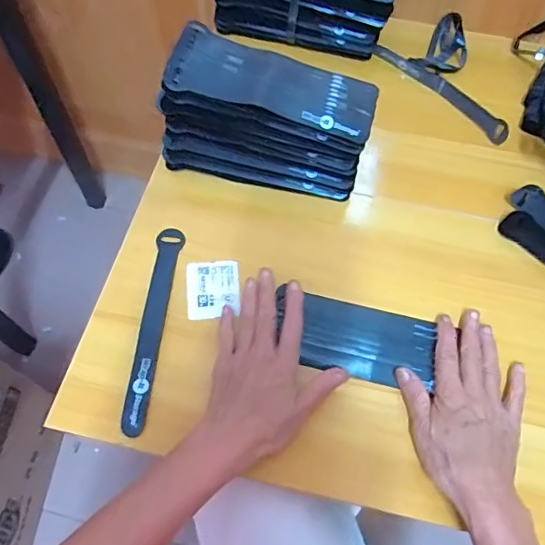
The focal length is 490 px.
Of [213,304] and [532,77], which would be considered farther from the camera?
[532,77]

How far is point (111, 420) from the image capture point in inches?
16.16

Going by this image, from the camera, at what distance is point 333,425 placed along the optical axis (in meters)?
0.421

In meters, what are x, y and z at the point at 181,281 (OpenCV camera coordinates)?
(-0.087, 0.009, 0.475)

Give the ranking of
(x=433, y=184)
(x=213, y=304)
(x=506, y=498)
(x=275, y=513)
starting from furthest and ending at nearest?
1. (x=433, y=184)
2. (x=213, y=304)
3. (x=275, y=513)
4. (x=506, y=498)

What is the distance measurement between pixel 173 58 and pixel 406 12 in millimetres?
387

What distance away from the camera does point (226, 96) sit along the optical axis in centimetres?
46.5

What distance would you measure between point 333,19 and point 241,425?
1.552 ft

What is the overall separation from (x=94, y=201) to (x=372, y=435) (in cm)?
90.6

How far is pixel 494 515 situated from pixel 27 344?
0.939 meters

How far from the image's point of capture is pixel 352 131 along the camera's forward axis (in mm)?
470

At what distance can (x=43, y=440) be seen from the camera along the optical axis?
79.9 cm

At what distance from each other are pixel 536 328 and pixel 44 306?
937 mm

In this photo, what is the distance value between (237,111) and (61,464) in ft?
2.328

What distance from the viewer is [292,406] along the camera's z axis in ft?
1.276

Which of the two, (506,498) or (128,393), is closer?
(506,498)

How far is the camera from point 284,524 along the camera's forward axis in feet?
1.293

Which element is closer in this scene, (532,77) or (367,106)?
(367,106)

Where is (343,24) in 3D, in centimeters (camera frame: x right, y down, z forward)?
(8.4, -29.4, 58.5)

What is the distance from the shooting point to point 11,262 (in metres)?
1.054

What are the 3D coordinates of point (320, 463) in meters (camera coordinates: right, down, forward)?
(0.040, 0.159, 0.411)

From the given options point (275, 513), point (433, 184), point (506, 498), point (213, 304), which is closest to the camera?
point (506, 498)

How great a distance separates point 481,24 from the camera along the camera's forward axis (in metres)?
0.655
